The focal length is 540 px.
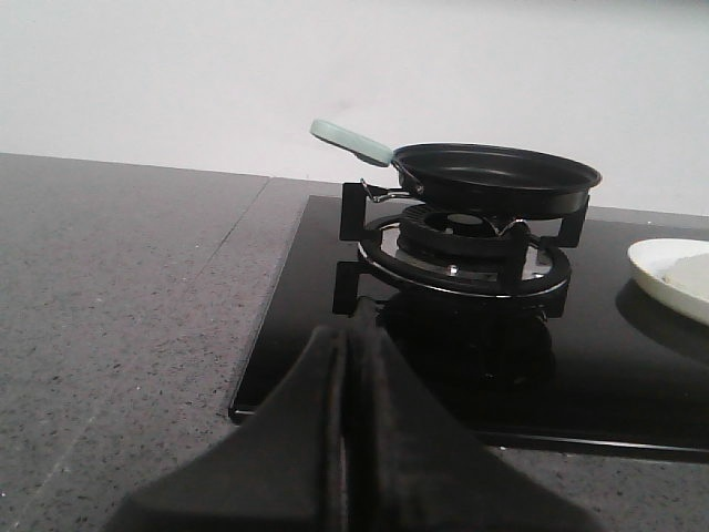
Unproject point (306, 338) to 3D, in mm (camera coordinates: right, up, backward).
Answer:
(-30, -60, -333)

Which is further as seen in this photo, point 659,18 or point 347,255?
point 659,18

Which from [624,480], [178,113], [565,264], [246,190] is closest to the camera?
[624,480]

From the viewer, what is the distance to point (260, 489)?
0.200 feet

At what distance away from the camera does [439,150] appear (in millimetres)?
511

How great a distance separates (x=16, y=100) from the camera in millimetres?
695

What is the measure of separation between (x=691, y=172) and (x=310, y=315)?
1.986 feet

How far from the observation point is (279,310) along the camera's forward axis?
0.356 meters

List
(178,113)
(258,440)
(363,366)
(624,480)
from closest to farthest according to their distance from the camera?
1. (258,440)
2. (363,366)
3. (624,480)
4. (178,113)

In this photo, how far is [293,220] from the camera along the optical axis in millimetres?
554

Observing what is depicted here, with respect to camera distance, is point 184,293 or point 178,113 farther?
point 178,113

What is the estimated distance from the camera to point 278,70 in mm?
679

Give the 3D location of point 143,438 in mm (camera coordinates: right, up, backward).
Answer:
(-92, -86, -238)

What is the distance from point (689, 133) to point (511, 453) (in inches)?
24.29

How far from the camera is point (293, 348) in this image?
312mm

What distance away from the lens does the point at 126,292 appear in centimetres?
36.9

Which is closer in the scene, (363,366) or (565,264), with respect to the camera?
(363,366)

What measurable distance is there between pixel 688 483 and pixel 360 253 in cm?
27.3

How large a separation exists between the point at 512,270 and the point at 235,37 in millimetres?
458

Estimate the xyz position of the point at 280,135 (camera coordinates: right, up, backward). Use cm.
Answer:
(-9.7, 13.7, -70.6)

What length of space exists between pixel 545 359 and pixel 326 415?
273mm

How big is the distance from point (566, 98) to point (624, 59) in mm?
78

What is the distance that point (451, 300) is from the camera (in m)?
0.391
